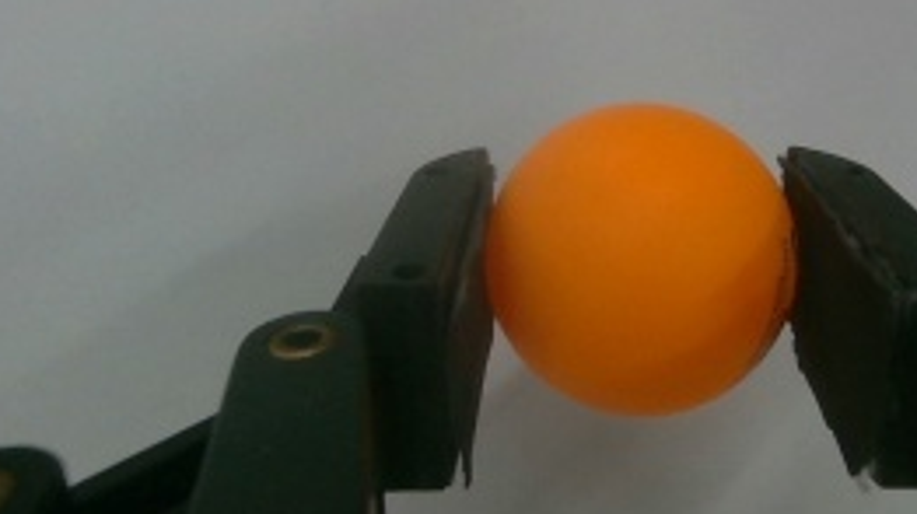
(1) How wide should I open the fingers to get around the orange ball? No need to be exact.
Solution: 3 cm
